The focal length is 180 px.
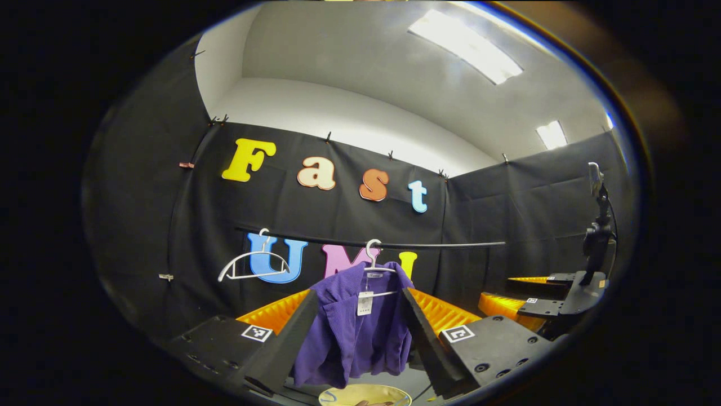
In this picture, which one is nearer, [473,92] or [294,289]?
[294,289]

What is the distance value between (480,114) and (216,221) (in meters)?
3.034

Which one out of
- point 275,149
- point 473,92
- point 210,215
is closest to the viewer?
point 210,215

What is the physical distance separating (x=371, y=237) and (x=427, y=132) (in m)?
1.782

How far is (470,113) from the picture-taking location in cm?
178.9

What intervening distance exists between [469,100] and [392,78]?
102.5 cm

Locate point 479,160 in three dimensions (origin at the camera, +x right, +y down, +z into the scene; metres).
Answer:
(1.761, -0.790, 2.179)

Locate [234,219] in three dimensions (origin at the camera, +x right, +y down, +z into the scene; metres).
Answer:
(-0.694, 0.073, 0.812)

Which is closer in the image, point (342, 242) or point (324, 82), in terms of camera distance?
point (342, 242)

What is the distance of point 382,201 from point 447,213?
473 millimetres

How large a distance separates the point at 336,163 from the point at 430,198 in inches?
28.18

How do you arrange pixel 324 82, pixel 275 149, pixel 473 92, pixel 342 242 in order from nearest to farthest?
pixel 342 242, pixel 275 149, pixel 473 92, pixel 324 82

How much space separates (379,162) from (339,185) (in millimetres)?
368

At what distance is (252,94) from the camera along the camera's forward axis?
145.3 cm

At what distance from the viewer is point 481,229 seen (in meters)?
0.937

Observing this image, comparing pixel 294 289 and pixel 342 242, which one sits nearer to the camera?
pixel 342 242

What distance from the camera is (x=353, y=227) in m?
1.043

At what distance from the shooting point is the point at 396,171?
124.6 centimetres

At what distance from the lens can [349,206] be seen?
106.9 cm

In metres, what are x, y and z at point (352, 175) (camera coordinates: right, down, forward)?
(-0.049, -0.228, 1.126)

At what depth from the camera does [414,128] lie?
197.3 centimetres

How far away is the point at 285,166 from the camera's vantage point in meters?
0.982

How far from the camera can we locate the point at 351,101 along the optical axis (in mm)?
1864
